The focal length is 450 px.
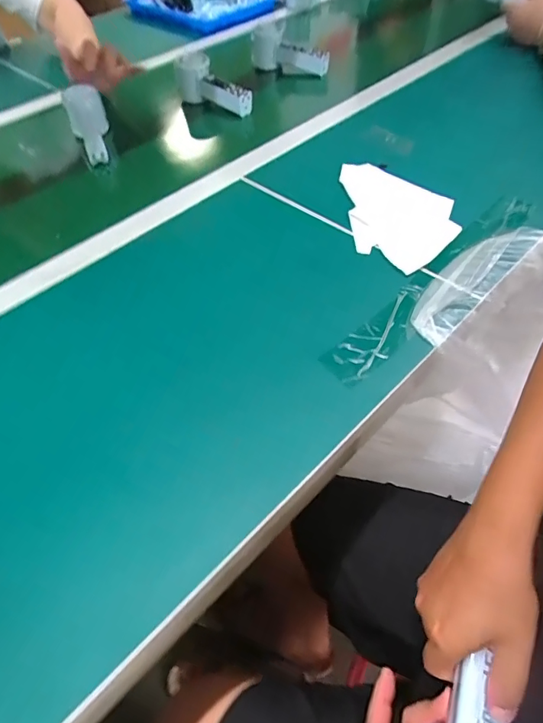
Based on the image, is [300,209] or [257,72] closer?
[300,209]

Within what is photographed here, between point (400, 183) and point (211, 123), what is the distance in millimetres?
409

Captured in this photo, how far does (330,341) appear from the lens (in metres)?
0.55

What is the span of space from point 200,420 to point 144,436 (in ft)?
0.24

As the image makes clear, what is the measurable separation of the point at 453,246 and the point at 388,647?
43.6cm

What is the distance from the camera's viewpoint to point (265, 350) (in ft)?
1.93

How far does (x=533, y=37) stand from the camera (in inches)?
34.90

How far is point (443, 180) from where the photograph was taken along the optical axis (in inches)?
31.16

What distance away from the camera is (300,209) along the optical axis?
22.00 inches

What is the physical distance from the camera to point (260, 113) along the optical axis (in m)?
1.01

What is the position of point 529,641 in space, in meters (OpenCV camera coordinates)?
(0.170, 0.185, 0.299)

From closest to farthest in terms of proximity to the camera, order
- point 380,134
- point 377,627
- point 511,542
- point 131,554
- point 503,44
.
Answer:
point 511,542
point 377,627
point 131,554
point 380,134
point 503,44

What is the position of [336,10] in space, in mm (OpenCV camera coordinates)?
(178, -965, 1241)

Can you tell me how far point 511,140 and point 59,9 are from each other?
35.52 inches

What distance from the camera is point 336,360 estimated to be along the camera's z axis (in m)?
0.41

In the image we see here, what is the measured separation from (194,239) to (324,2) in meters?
1.03

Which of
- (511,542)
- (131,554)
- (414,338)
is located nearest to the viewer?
(511,542)

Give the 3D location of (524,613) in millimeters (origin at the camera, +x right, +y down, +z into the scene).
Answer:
(170, 169, 303)

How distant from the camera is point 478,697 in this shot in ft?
1.08

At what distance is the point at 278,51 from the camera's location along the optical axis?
0.82 metres

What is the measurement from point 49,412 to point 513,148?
0.82m

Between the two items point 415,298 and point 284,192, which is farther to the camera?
point 284,192

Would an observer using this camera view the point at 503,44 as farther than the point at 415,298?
Yes
